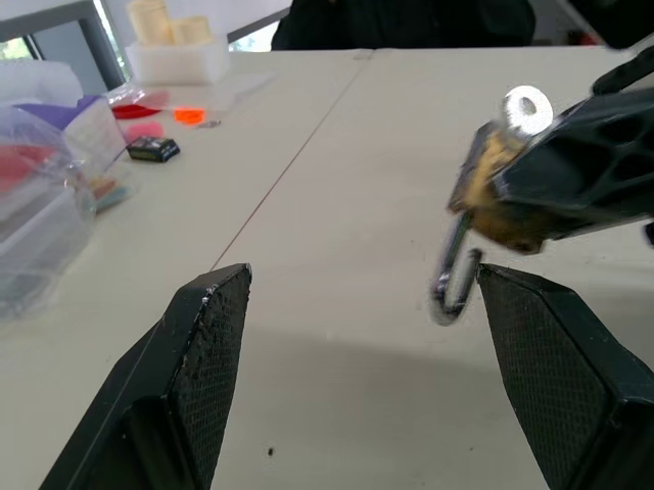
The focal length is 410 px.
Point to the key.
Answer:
[526,105]

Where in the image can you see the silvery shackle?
(453, 283)

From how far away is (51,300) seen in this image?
0.862 ft

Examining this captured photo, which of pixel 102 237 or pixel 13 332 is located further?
pixel 102 237

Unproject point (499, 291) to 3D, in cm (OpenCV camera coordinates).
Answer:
(4.0, 1.0, 9.3)

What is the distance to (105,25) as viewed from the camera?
858mm

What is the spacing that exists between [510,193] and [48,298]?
0.293 meters

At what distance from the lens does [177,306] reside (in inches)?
2.80

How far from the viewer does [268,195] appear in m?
0.341

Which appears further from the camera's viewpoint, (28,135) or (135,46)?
(135,46)

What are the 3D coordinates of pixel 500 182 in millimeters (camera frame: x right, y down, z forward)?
(34, -13, 78)

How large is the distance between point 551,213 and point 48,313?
0.288 metres

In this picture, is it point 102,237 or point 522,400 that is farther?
point 102,237

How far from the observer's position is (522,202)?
7.8 cm

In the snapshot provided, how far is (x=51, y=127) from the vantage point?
0.320 metres

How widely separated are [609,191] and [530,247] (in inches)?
0.69

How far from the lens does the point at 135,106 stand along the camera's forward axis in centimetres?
53.5

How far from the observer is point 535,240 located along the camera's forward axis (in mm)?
84
